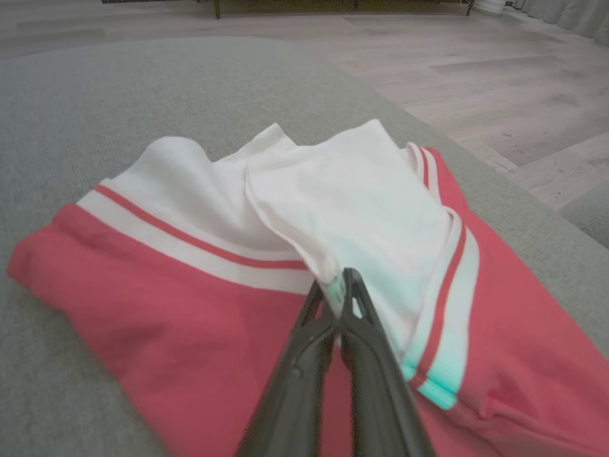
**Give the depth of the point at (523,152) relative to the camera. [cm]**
101 centimeters

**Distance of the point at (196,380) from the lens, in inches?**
4 inches

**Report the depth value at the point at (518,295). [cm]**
13 centimeters

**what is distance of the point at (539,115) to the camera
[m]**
1.23 meters

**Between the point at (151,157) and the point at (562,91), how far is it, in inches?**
78 inches

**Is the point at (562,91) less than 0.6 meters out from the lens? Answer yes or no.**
no

